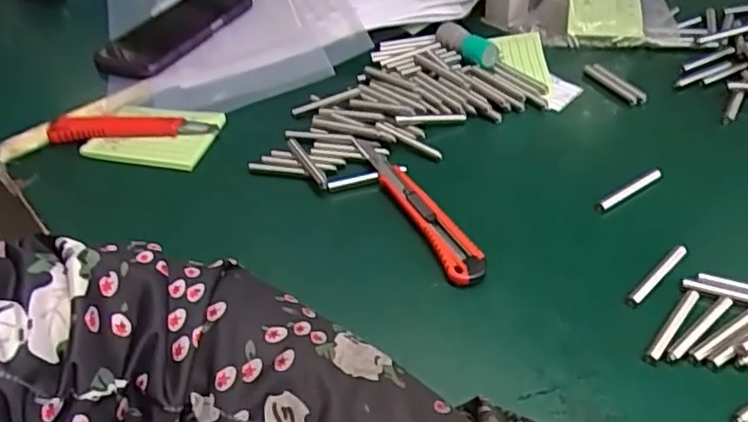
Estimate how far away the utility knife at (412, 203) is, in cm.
43.7
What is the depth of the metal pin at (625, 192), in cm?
43.8
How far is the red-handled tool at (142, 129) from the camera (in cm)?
51.8
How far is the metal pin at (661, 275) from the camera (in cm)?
38.2
